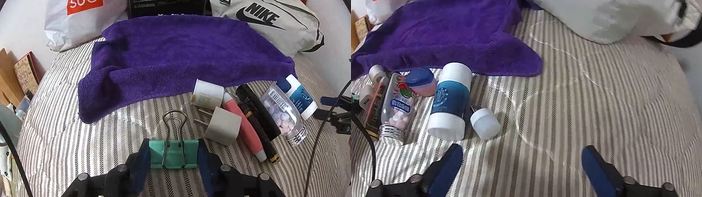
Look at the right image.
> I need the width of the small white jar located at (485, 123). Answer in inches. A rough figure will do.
About 1 in.
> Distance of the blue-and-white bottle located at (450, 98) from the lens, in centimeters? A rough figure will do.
Somewhere near 13 cm.
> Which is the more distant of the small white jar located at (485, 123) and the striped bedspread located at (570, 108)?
Farther: the striped bedspread
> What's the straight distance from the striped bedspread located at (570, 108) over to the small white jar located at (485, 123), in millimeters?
Roughly 88 mm.
